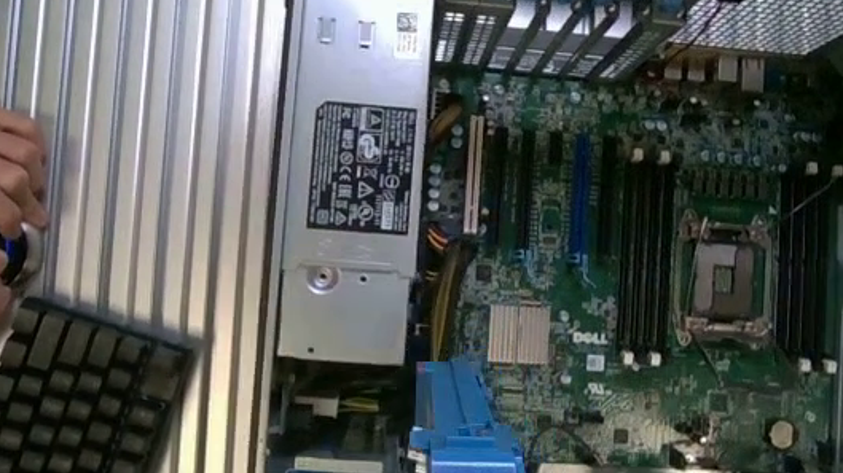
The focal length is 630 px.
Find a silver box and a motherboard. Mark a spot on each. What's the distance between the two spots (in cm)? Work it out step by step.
Silver box: pixel (359, 152), depth ≈ 31.5 cm
Motherboard: pixel (631, 231), depth ≈ 47.2 cm
Difference in the image plane ≈ 19.3 cm
Depth difference = 47.2 − 31.5 = 15.7 cm
Total distance = √(difference in the image plane² + depth difference²) = √(19.3² + 15.7²) = 24.9 cm
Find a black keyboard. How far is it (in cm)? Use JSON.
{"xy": [40, 470], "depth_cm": 42.8}
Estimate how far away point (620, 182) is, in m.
0.474
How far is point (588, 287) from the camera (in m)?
0.468
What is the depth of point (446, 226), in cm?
45.7
